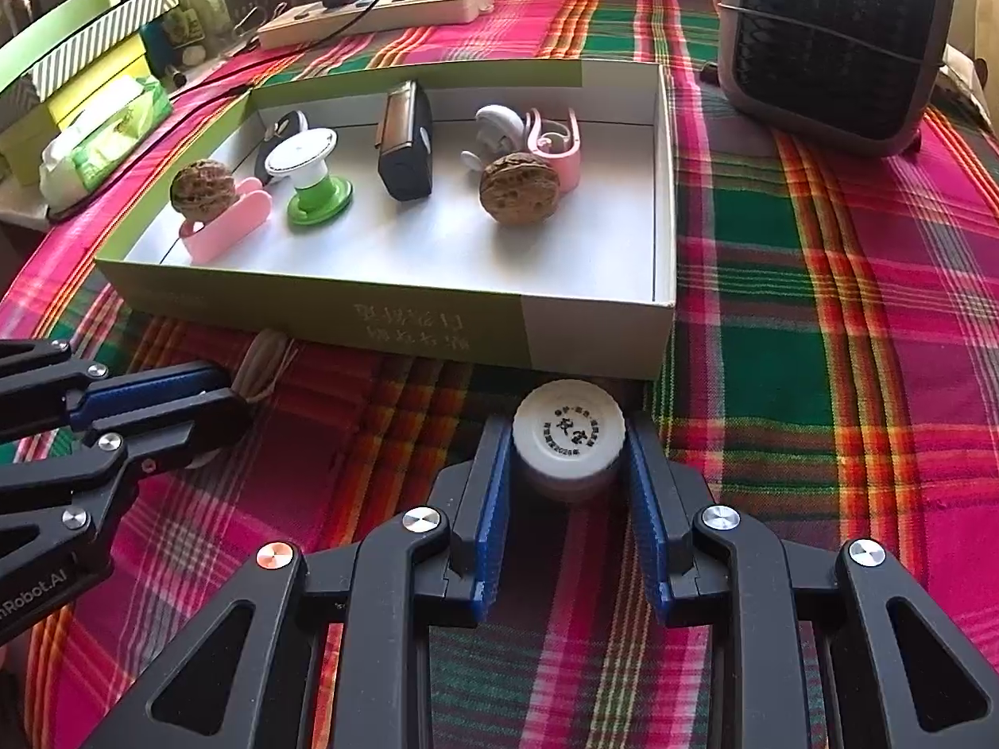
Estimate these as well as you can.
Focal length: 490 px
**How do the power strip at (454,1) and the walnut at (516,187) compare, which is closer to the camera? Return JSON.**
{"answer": "walnut"}

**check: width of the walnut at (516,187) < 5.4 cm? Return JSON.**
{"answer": true}

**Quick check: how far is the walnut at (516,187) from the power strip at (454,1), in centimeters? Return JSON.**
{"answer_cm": 29.1}

